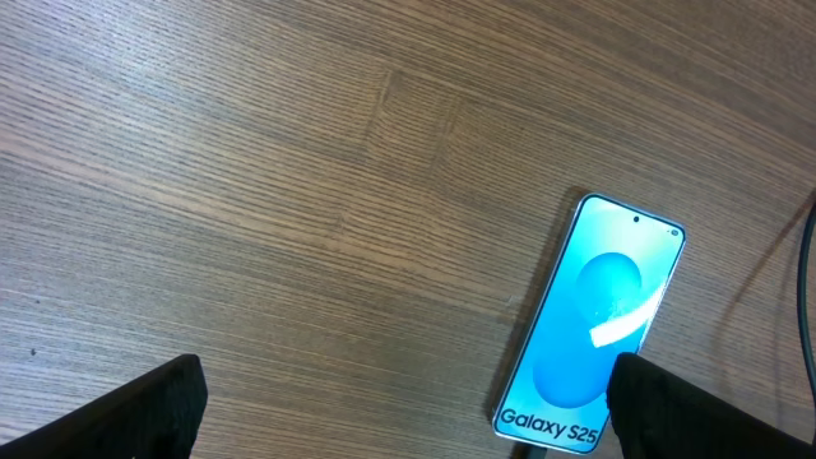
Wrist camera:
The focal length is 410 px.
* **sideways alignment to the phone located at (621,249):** Right: 12.0 cm
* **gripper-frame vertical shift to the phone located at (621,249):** Down: 3.9 cm
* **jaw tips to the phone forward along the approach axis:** 13.3 cm
